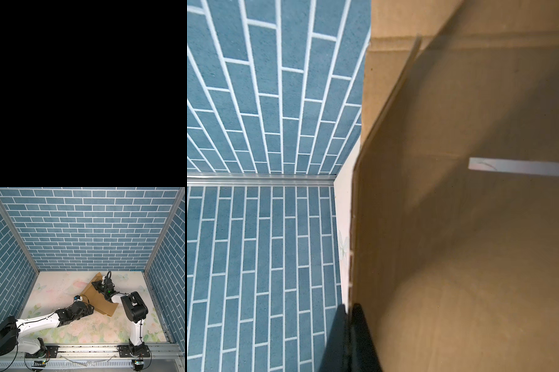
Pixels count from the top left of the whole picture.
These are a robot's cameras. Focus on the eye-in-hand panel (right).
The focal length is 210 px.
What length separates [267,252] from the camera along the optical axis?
24.59 inches

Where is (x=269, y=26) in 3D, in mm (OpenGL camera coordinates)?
(-138, 197, -270)

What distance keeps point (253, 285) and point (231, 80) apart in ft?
1.737

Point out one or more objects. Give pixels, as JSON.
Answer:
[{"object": "paper box", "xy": [495, 257]}, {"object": "raised panel", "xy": [495, 225]}]

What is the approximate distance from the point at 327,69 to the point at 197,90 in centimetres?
22.9

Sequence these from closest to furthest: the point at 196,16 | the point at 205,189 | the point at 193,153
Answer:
the point at 196,16 < the point at 193,153 < the point at 205,189

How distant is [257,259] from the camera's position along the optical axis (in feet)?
1.993

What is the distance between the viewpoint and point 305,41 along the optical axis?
29.7cm

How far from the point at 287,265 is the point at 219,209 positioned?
27.5 cm

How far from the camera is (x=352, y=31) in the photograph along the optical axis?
300 millimetres

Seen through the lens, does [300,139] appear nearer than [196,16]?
No

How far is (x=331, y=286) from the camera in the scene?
670 mm

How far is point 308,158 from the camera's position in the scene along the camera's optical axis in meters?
0.624

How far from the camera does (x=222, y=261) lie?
1.866ft

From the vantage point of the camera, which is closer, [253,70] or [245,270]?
[253,70]

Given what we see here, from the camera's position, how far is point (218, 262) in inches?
22.16

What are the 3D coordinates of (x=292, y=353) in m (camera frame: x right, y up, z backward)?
(-0.239, -0.460, -0.569)

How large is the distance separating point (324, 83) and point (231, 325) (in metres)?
0.644
